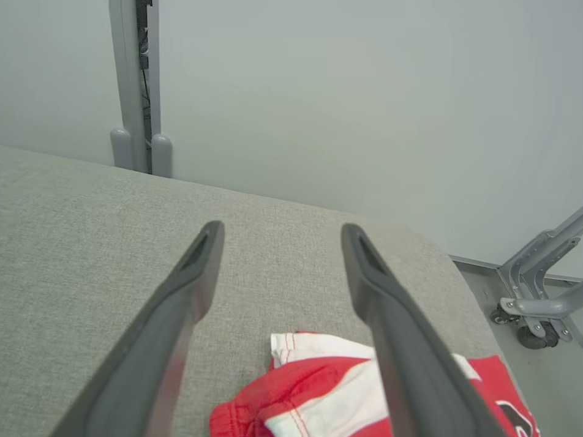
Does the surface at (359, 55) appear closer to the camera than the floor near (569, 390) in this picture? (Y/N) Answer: Y
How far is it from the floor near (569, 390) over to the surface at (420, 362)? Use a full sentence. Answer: The estimated distance from the surface at (420, 362) to the floor near (569, 390) is 966 mm.
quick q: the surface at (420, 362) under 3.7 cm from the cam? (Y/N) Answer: N
